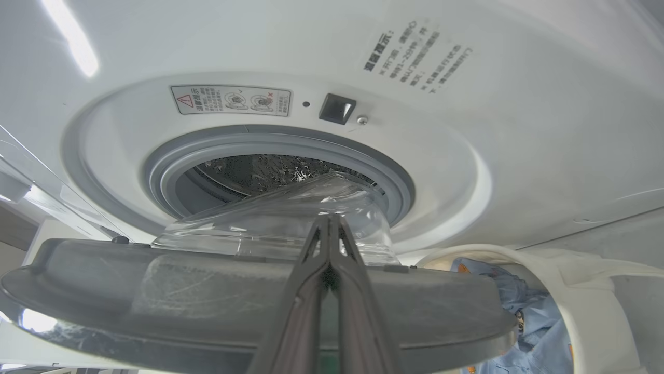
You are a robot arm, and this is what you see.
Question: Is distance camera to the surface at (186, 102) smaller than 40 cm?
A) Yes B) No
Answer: A

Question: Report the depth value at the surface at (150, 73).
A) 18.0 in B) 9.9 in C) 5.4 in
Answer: C

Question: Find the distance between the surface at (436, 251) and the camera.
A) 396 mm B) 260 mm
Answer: A

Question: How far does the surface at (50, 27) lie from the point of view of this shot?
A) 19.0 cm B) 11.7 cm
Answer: B

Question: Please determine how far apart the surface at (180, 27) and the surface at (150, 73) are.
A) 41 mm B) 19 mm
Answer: A

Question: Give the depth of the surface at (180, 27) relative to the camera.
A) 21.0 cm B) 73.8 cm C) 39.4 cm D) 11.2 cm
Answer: D

